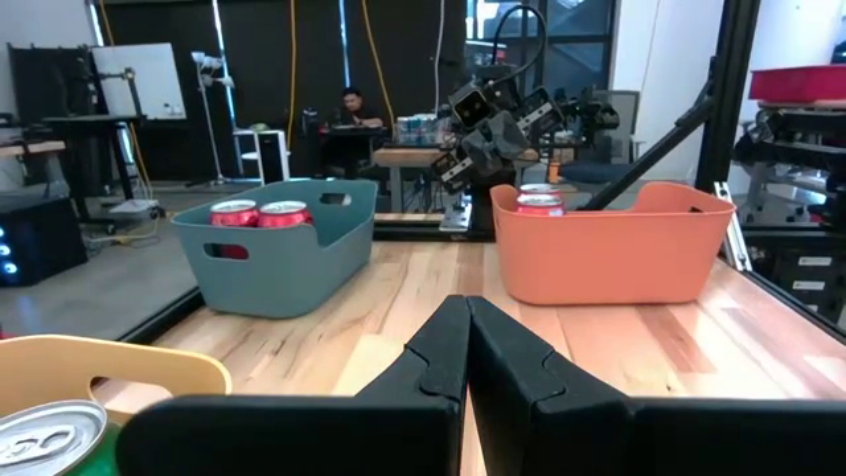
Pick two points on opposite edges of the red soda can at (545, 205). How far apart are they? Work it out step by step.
True size ≈ 5.3 cm
Endpoints: (518, 205), (562, 205)
Size in the image = 562 - 518 = 44 px
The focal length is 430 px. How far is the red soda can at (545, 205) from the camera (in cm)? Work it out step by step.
Depth = focal length × true size / size in the image = 430 × 5.3 / 44 = 51.8 cm
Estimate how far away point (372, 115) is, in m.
3.808
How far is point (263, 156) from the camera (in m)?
2.651
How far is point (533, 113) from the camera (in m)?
0.561
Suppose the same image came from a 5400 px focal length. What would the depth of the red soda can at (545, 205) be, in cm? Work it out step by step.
Depth = focal length × true size / size in the image = 5400 × 5.3 / 44 = 650.5 cm
